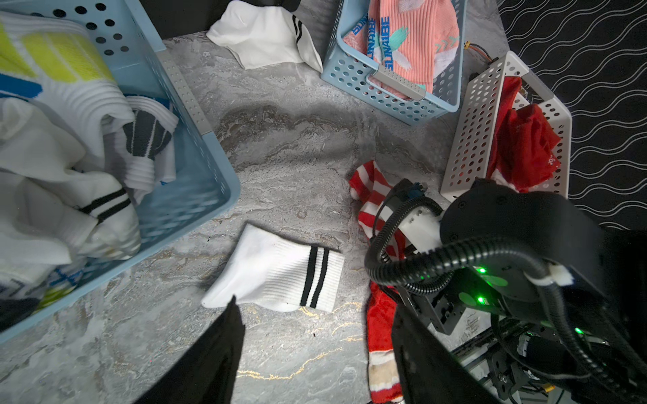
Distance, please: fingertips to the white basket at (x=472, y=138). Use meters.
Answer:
I'd put it at 0.426 meters.
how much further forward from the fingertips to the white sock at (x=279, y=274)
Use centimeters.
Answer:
Looks like 14.4 centimeters.
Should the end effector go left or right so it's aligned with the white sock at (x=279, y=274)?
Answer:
I'd say left.
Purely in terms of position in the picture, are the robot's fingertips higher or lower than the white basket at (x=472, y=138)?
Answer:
In the picture, the robot's fingertips appear lower than the white basket at (x=472, y=138).
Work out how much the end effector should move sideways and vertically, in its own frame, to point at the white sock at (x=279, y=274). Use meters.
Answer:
The gripper should go 0.048 meters left and 0.122 meters down.
